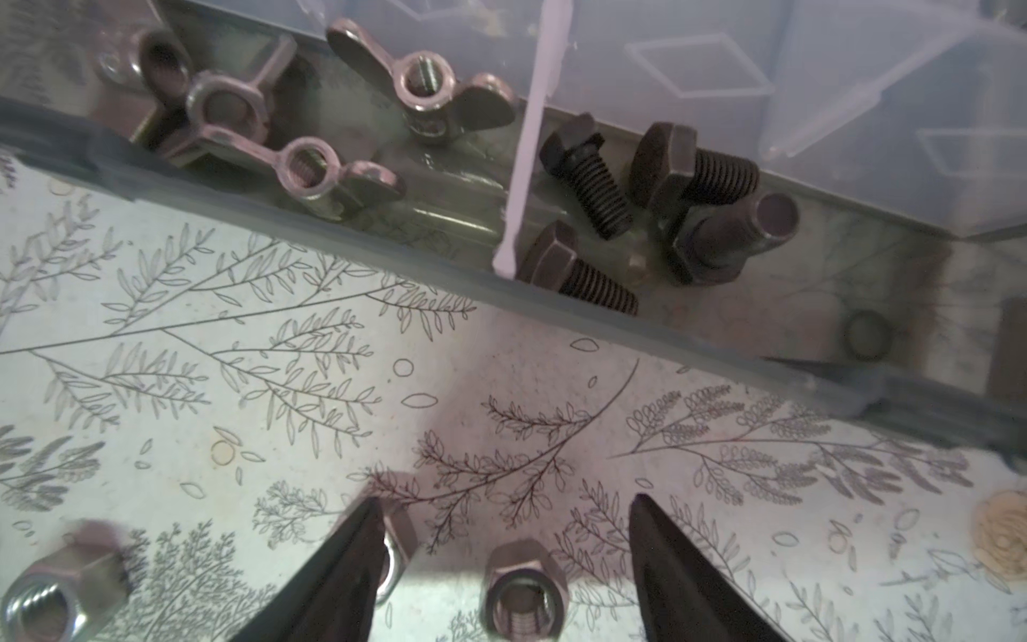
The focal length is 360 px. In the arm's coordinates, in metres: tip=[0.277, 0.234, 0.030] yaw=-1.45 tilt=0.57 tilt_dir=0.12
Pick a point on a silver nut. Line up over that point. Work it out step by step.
Silver nut: pixel (526, 590)
Spot straight below the gripper: (509, 491)
Offset right in the picture ≈ 0.005 m
Offset up in the picture ≈ -0.028 m
Picture right, in the arm's axes = (cos(yaw), sin(yaw)) = (cos(-1.45), sin(-1.45)) = (0.121, -0.993)
Picture up, in the arm's axes = (-sin(yaw), cos(yaw)) = (0.993, 0.121)
Move = offset right · picture right + offset up · picture up = 0.005 · (0.121, -0.993) + (-0.028) · (0.993, 0.121) = (-0.027, -0.008) m
Goal = tip + move = (0.277, 0.234) + (-0.027, -0.008) = (0.250, 0.226) m
Length of the move = √((-0.027)² + (-0.008)²) = 0.028 m
Already lined up (within 0.02 m)? 0.028 ≥ 0.02, so no
